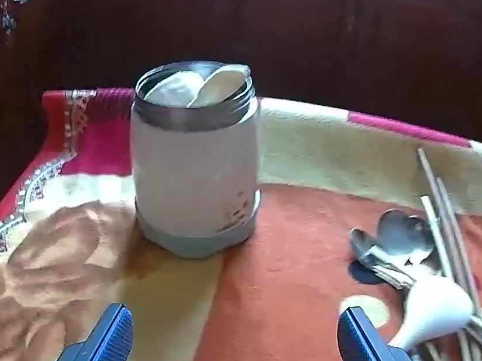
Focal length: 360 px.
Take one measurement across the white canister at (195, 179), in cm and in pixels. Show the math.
Actual size ≈ 15.2 cm
Endpoints: (194, 61), (196, 257)
Apparent size = √((196 − 194)² + (257 − 61)²) = 196 px
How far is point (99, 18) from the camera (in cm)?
93.6
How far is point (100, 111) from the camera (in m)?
0.388
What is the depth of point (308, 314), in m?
0.255
